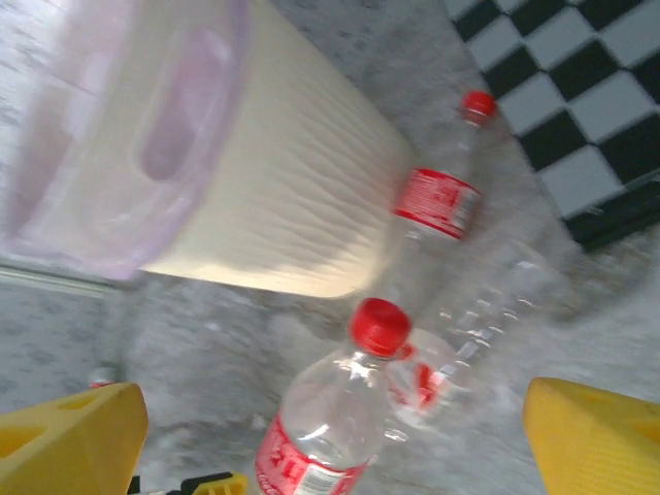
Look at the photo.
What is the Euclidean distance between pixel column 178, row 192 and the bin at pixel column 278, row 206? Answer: 7.4 cm
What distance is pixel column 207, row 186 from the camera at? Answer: 24.8 cm
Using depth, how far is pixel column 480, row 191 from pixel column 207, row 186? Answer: 24.9 cm
